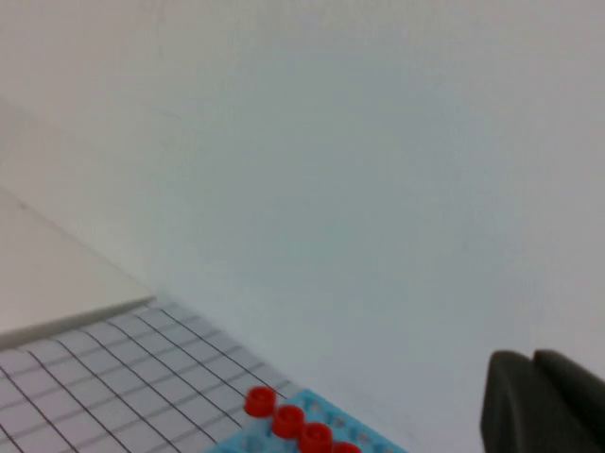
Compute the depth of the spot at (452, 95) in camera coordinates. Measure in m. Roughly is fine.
Roughly 0.48m
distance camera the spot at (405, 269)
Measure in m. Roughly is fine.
Roughly 0.55m
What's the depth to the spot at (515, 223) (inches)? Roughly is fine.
Roughly 19in
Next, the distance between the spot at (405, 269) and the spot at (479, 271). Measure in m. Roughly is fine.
Roughly 0.07m
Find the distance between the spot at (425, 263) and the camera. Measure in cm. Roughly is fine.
Roughly 54cm
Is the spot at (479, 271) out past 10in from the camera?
Yes
